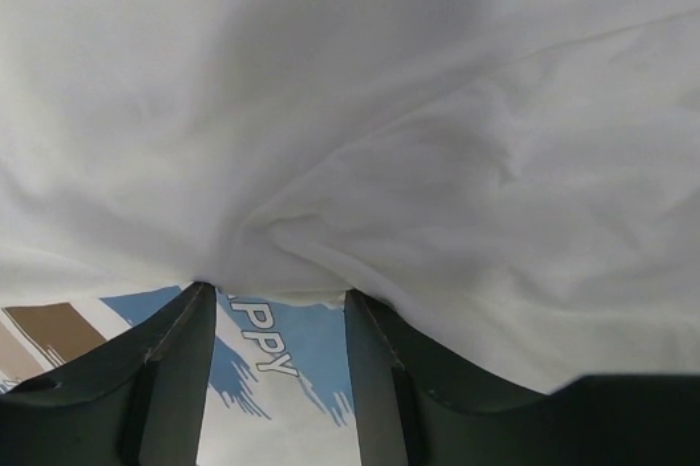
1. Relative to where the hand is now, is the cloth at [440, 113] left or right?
Right for the cloth at [440, 113].
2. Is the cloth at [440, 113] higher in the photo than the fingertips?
Yes.
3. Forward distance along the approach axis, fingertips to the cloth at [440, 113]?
1.0 cm.
